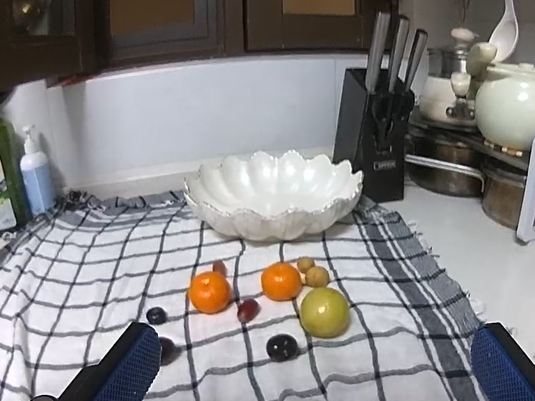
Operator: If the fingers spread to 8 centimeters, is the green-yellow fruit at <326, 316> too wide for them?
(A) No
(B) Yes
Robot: A
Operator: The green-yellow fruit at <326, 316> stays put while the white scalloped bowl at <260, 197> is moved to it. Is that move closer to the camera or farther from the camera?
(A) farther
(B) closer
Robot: B
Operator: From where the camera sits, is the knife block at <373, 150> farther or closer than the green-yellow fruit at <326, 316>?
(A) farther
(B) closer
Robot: A
